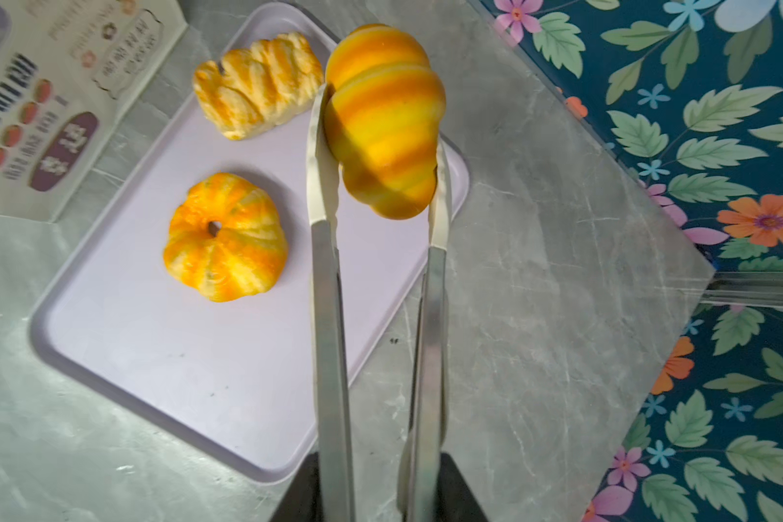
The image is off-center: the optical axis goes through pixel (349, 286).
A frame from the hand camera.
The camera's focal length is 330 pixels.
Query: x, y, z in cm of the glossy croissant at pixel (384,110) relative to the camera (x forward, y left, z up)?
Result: (13.5, -0.4, 6.6)
